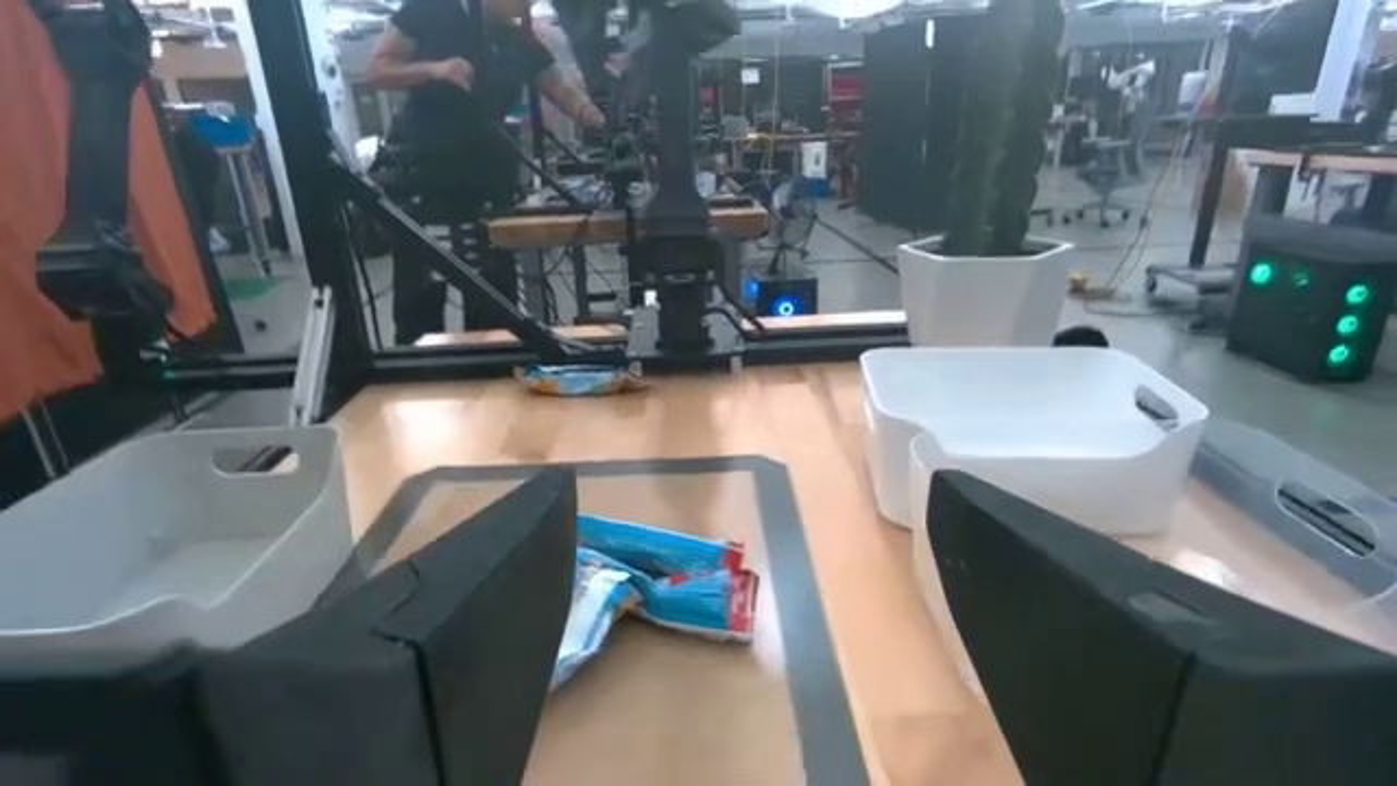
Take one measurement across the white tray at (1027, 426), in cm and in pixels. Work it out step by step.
True size ~ 19.2 cm
Edge pixels: (869, 434), (1196, 444)
Size in the image = sqrt((1196 - 869)**2 + (444 - 434)**2) = 327 px
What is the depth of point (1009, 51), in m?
0.561
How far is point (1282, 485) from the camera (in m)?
0.442
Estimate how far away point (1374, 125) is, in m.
3.278
